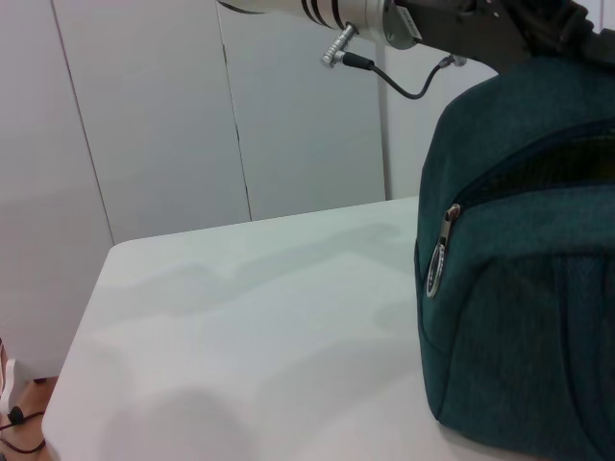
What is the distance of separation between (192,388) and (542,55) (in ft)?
1.059

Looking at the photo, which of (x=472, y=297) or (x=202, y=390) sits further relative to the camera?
(x=202, y=390)

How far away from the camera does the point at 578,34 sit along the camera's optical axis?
29.3cm

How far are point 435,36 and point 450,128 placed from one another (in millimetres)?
96

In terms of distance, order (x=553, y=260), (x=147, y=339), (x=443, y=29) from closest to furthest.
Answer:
(x=553, y=260) < (x=443, y=29) < (x=147, y=339)

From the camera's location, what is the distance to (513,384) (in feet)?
0.983

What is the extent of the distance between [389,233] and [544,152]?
0.435m

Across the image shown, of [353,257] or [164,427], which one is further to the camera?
[353,257]

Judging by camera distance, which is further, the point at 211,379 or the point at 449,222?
the point at 211,379

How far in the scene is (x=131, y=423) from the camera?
404 mm

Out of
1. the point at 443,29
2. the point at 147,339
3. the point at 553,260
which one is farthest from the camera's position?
the point at 147,339

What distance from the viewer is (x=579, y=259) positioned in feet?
0.845

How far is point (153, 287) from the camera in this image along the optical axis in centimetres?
60.4

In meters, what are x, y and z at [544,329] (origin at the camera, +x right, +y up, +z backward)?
(0.109, -0.046, -0.277)

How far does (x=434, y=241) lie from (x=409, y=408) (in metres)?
0.138

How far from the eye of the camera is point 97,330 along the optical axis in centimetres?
52.9

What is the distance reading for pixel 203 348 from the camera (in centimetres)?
48.7

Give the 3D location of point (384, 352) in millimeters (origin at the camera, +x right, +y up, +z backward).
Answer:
(56, -96, -465)

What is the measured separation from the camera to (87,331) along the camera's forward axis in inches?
20.83

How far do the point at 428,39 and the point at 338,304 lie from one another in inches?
10.16

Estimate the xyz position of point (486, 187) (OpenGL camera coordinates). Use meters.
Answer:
(0.085, 0.022, -0.289)

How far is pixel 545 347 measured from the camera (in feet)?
0.919

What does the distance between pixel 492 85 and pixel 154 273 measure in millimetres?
446
